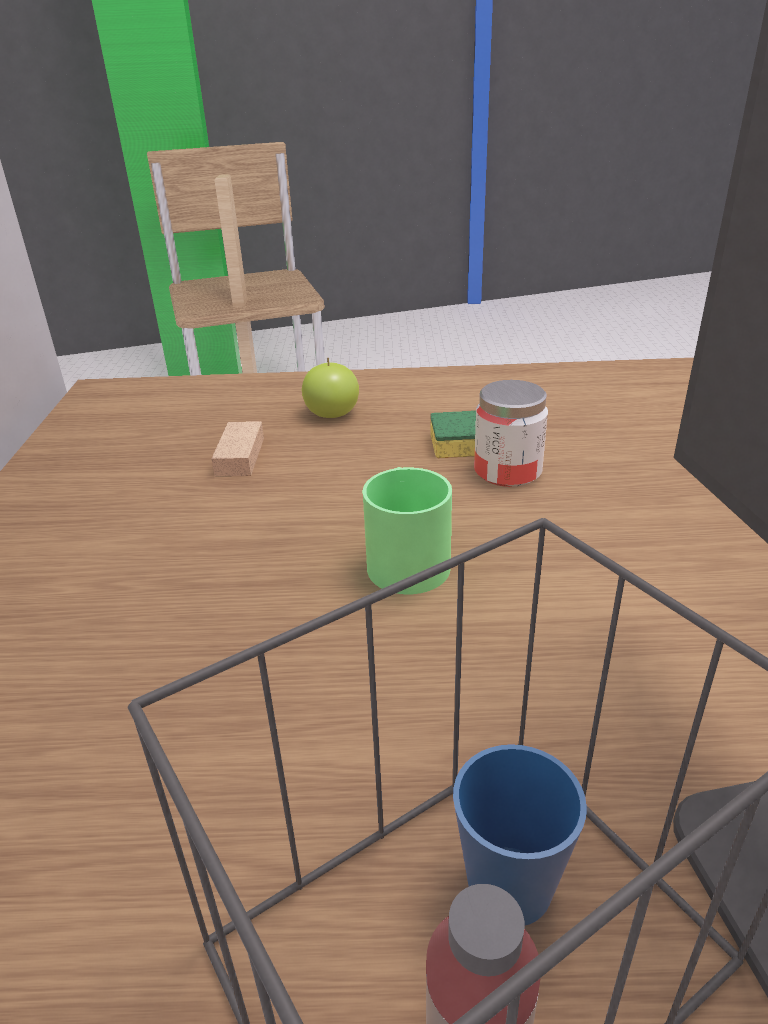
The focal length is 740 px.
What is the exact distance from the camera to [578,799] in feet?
1.237

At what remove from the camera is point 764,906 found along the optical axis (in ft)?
1.149

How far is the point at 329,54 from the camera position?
2.913m

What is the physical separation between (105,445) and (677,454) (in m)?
0.658

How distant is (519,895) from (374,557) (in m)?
0.313

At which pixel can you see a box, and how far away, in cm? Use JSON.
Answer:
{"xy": [238, 449], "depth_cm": 82.3}

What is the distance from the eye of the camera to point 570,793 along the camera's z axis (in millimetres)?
387

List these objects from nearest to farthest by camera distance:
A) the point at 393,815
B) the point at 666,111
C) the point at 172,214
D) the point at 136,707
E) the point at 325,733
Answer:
the point at 136,707, the point at 393,815, the point at 325,733, the point at 172,214, the point at 666,111

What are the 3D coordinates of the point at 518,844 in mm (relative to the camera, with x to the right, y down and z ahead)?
(78, 194, 432)

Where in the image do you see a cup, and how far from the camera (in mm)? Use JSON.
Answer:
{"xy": [519, 820], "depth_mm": 424}

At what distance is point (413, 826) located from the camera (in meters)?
0.453

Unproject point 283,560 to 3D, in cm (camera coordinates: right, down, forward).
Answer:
(-9.3, 4.5, 68.7)

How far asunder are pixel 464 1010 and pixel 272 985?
0.129 m

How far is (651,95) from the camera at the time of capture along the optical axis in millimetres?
3366

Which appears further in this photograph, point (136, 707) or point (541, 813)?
point (541, 813)

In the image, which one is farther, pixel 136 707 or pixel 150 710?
pixel 150 710

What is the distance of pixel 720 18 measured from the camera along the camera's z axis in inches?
129.11

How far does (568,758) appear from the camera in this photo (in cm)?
49.1

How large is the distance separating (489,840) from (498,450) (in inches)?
16.46
